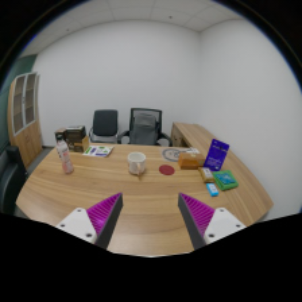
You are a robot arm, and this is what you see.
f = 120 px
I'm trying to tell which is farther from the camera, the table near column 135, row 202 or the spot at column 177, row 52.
spot at column 177, row 52
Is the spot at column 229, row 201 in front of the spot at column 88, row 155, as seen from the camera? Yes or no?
yes
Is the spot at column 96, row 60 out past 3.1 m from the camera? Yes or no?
no
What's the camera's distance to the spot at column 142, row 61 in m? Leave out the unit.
1.42
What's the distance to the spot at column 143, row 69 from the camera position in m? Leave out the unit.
1.49
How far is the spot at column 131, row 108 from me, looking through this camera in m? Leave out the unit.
1.47
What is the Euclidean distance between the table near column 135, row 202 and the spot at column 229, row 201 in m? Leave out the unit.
0.47
